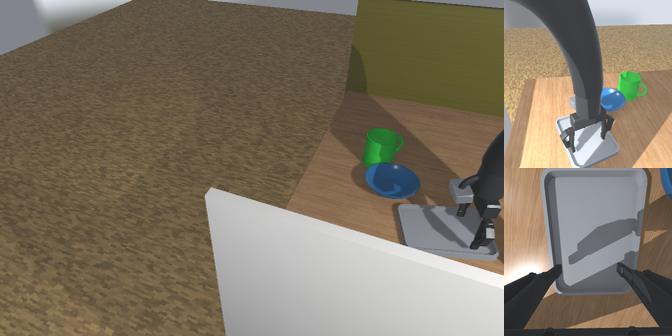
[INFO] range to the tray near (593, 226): 12.8 centimetres.
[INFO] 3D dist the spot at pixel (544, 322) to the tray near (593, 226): 24.4 centimetres.
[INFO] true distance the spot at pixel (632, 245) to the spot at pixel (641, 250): 2.4 centimetres.
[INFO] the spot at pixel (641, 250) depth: 14.2 centimetres.
